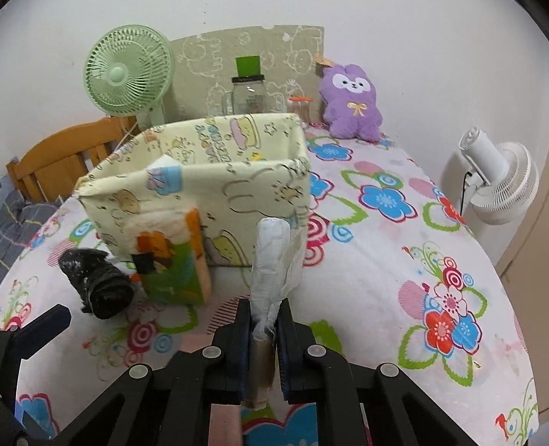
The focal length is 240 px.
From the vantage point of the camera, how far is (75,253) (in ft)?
0.52

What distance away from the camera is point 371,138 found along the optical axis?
0.47 metres

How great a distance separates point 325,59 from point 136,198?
1.904 ft

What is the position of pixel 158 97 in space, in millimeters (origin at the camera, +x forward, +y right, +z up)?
(405, -239, 275)

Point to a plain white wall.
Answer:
(398, 27)

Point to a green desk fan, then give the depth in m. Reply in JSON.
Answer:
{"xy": [128, 77], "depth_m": 0.334}

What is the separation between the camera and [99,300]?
0.453 feet

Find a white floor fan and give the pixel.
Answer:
(501, 180)

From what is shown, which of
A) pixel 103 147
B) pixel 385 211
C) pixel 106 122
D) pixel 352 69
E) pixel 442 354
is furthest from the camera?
pixel 103 147

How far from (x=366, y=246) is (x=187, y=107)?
2.038ft

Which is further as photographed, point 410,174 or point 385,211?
point 410,174

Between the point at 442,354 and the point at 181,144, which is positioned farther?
the point at 181,144

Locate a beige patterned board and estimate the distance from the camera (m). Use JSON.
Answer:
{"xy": [203, 57], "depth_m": 0.505}

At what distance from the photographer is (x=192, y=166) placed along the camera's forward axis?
14.3 centimetres

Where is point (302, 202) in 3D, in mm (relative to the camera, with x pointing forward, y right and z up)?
(157, 19, 14)

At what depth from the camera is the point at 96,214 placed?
0.16 metres

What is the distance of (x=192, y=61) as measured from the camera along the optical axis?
0.51 meters

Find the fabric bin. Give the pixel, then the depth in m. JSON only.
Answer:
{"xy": [203, 176], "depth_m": 0.145}

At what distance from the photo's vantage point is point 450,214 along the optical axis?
0.27 metres

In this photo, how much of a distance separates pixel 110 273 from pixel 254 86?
0.45 metres

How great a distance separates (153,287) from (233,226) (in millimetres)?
79

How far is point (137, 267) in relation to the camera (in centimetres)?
15.5

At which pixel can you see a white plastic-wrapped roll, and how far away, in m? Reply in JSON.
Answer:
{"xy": [270, 264], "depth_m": 0.107}
